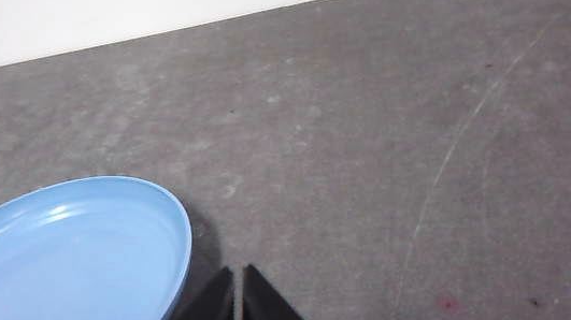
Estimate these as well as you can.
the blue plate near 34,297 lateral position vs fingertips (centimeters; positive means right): -12.7
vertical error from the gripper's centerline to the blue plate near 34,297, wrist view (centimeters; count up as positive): -11.6
